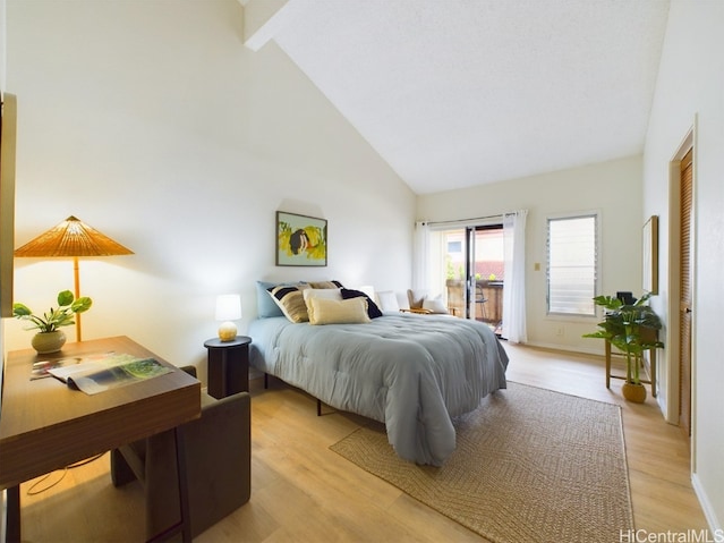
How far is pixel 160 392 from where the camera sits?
1058mm

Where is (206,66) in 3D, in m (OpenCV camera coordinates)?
(-1.46, -1.92, 2.87)

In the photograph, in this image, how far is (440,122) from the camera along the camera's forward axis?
405 cm

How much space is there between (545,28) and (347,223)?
286 centimetres

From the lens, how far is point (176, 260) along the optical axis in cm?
270

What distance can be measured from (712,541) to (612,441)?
0.79 metres

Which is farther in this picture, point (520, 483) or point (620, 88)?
point (620, 88)

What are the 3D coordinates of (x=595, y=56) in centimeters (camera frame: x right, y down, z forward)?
(216, -199, 284)

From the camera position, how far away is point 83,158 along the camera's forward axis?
2.23 m

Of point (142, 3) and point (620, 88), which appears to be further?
point (620, 88)

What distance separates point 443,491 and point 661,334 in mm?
2404

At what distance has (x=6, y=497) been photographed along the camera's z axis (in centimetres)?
128

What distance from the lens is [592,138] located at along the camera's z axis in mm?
3760

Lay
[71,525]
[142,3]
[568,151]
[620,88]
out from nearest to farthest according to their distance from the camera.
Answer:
[71,525]
[142,3]
[620,88]
[568,151]

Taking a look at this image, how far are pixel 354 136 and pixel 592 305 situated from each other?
4.10 metres

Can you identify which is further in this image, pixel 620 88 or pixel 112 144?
pixel 620 88

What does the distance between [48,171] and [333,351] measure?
232 centimetres

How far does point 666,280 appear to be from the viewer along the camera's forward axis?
237 centimetres

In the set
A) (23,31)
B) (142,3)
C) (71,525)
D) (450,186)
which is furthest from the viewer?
(450,186)

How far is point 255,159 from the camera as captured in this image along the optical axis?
3.26 m

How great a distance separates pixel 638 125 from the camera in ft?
11.4

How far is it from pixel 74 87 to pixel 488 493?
3699mm

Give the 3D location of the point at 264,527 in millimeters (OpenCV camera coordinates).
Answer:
(-443, 1165, 1396)
